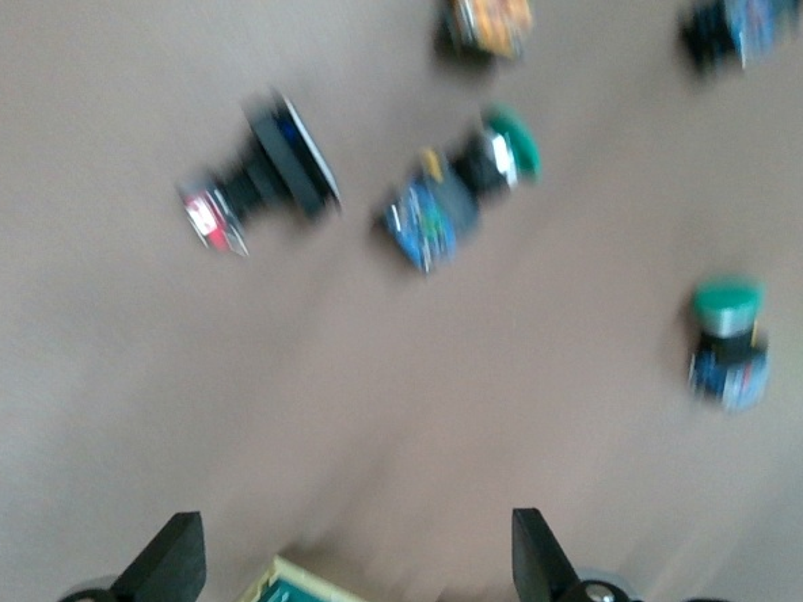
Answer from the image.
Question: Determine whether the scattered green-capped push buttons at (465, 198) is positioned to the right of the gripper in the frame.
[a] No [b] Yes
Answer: b

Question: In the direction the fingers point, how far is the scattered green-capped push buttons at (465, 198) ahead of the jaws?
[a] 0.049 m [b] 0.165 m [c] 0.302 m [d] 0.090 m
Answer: d

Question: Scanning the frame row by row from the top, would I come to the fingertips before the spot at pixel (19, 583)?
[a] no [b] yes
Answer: b

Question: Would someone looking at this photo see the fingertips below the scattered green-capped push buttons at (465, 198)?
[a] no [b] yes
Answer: b

